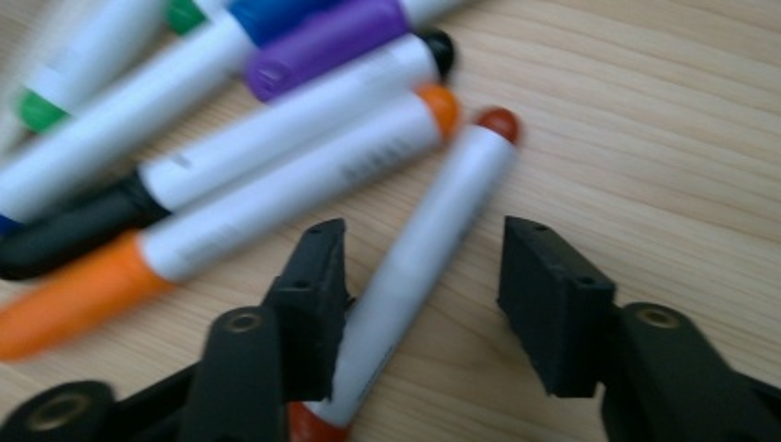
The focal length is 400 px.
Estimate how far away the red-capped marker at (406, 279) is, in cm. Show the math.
Real size ≈ 1.4 cm
Opposite edges: (382, 264), (430, 294)
Size in the image = √((430 - 382)² + (294 - 264)²) = 57 px
Depth = focal length × real size / size in the image = 400 × 1.4 / 57 = 9.8 cm
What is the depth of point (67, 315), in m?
0.10
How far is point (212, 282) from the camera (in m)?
0.11
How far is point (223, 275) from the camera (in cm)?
11.3
